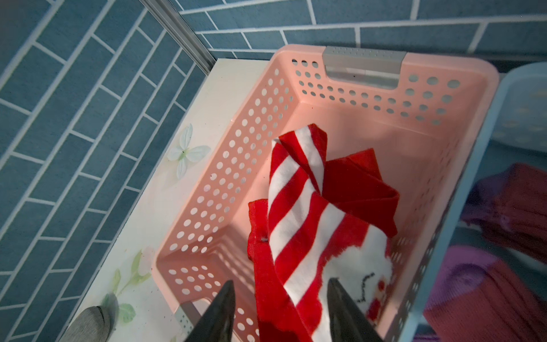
How far into the scene is the red-and-white striped sock at [298, 207], counting from the camera? Roughly is fine.
Answer:
roughly 0.14 m
Side offset from my fingertips to the pink basket at [251, 124]? Roughly is fine.
Answer:
0.03 m left
How far does the hand have to reach forward to get level with the pink basket at [251, 124]? Roughly is fine.
Answer:
roughly 0.19 m
gripper cam: up or down to line up with the pink basket at [251, 124]?
Answer:
up
Is the red-and-white striped sock at [298, 207] leftward or rightward of the gripper?
Answer:
right
